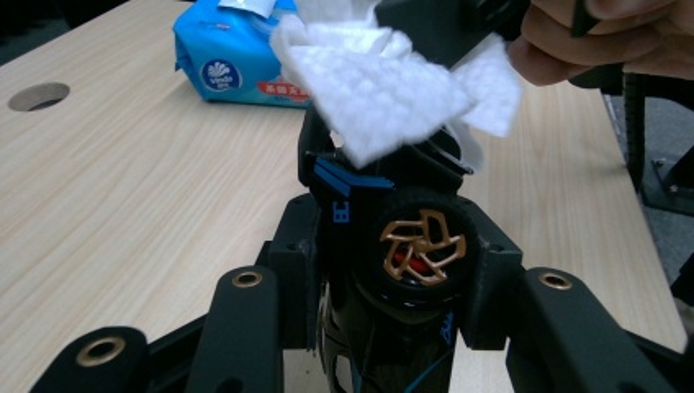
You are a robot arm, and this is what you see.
depth order the spot at (344, 197) vs the spot at (10, 167) - farther	spot at (10, 167)
estimated depth of the spot at (197, 128) (cm)	30.3
range to the spot at (193, 61) (cm)	29.5
camera-to-spot at (15, 154) distance (cm)	27.9
